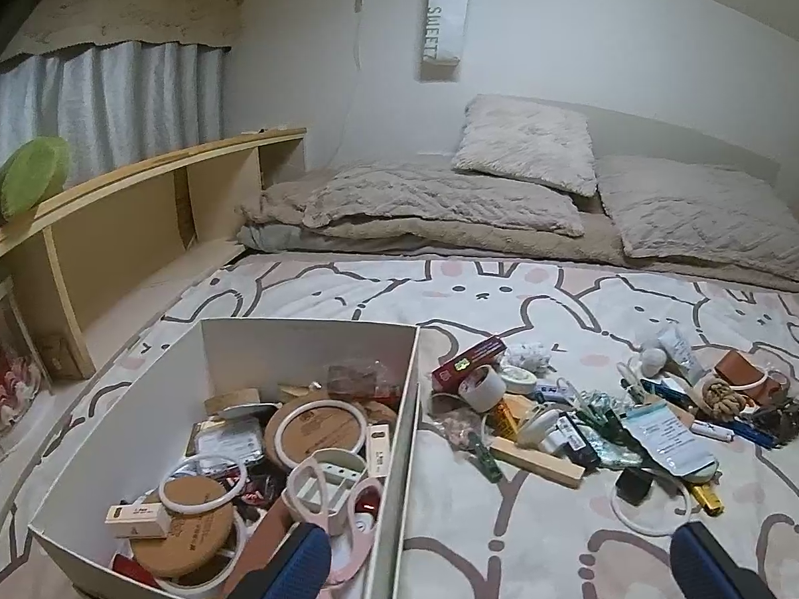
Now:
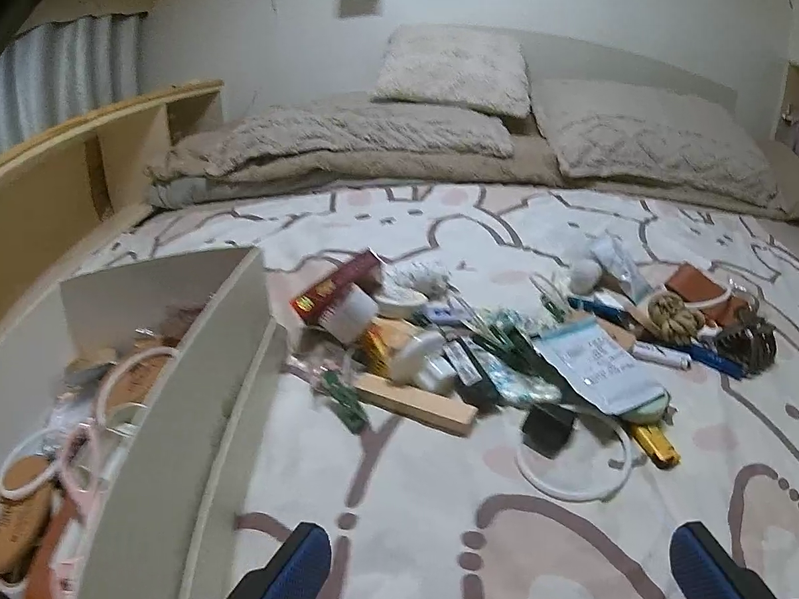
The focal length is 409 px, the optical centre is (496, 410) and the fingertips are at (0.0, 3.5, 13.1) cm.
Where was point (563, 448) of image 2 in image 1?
[644, 499]
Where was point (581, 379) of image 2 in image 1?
[657, 450]
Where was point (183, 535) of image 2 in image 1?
[395, 552]
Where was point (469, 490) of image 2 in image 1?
[582, 526]
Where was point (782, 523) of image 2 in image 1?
[795, 556]
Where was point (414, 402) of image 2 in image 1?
[538, 462]
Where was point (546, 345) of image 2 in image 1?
[631, 422]
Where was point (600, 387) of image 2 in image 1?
[670, 455]
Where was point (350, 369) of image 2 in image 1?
[484, 432]
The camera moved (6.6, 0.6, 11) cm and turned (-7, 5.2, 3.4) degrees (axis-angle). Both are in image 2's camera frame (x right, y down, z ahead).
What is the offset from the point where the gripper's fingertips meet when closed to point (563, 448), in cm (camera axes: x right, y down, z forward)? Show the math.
Same point in image 1: (644, 499)
Lens distortion: too large to triangulate
Estimated depth: about 28.1 cm
Right of the camera = (x - centre x) * depth / focal length = (563 - 496) * 28.1 / 409 = 4.6 cm
Down from the camera = (y - centre y) * depth / focal length = (448 - 410) * 28.1 / 409 = 2.6 cm
From the fingertips = (right, down, depth) - fingertips = (4.6, 2.6, 28.1) - (0.0, 3.5, 13.1) = (4.6, -0.9, 15.0) cm
Would closing now pinch that exact spot? no
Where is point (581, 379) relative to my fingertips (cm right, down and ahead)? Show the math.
Same point in image 1: (657, 450)
Lens distortion: too large to triangulate
Estimated depth: about 29.8 cm
Right of the camera = (x - centre x) * depth / focal length = (581 - 496) * 29.8 / 409 = 6.2 cm
Down from the camera = (y - centre y) * depth / focal length = (379 - 410) * 29.8 / 409 = -2.3 cm
From the fingertips = (right, down, depth) - fingertips = (6.2, -2.3, 29.8) - (0.0, 3.5, 13.1) = (6.2, -5.8, 16.7) cm
Would closing now pinch that exact spot? no
